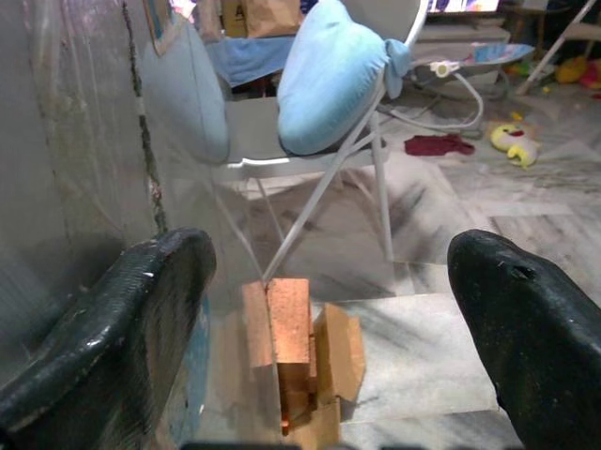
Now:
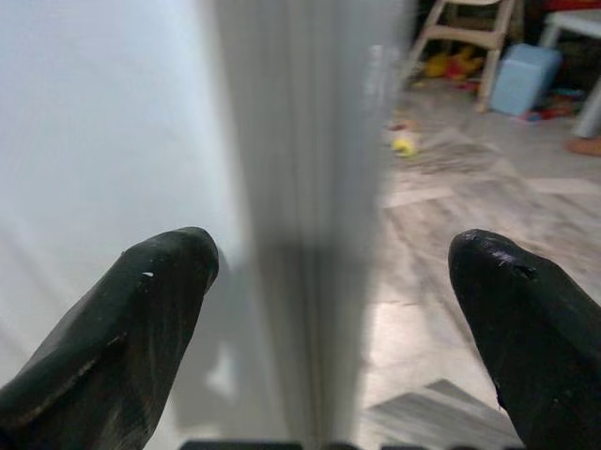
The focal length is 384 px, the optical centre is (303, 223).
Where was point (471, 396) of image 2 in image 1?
hidden
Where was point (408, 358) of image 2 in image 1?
hidden
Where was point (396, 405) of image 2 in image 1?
[475, 417]
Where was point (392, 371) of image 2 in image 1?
[475, 382]
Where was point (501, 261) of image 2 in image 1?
on the gripper
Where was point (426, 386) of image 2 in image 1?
hidden
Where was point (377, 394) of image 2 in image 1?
[456, 401]
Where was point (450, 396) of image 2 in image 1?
hidden
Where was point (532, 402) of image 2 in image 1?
on the gripper
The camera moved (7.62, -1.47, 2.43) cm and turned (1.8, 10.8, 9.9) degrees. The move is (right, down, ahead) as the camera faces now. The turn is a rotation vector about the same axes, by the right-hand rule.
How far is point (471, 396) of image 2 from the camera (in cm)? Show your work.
Same point in image 1: hidden, so can't triangulate
Depth by eye ≈ 88.1 cm
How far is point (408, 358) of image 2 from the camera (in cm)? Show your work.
Same point in image 1: hidden, so can't triangulate
Depth by eye ≈ 93.0 cm
